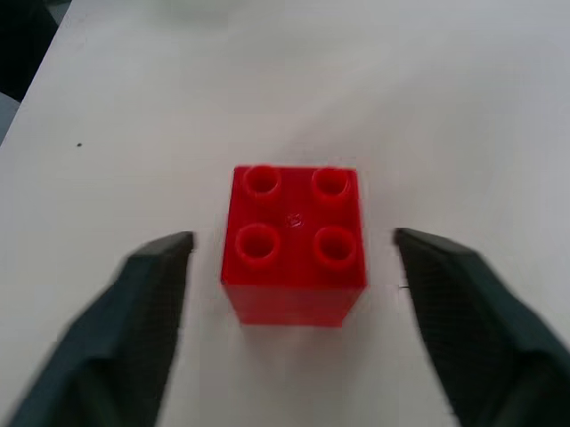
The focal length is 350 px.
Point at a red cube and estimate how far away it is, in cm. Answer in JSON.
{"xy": [294, 243], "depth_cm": 9.3}
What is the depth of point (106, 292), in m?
0.065
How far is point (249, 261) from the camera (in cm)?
8.7
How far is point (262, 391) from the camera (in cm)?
10.4
